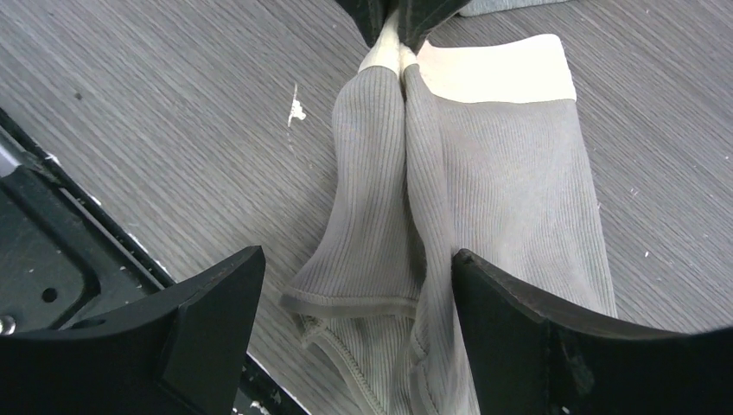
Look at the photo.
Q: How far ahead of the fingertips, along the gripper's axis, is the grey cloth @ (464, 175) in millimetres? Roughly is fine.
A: 41
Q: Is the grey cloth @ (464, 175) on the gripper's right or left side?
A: right
